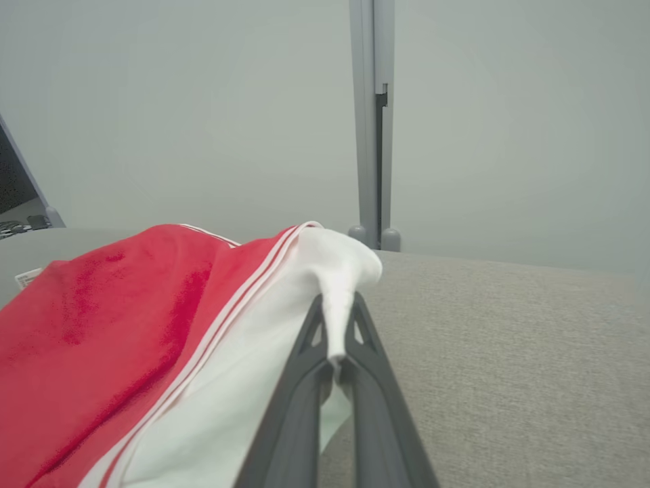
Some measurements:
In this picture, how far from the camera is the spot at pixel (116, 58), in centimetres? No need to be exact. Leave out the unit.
72
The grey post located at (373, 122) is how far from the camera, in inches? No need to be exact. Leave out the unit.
24
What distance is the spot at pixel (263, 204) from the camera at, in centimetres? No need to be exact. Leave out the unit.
78
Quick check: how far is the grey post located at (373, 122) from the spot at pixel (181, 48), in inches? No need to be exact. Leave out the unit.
16
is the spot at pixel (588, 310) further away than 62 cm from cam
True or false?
false
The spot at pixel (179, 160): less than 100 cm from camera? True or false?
true
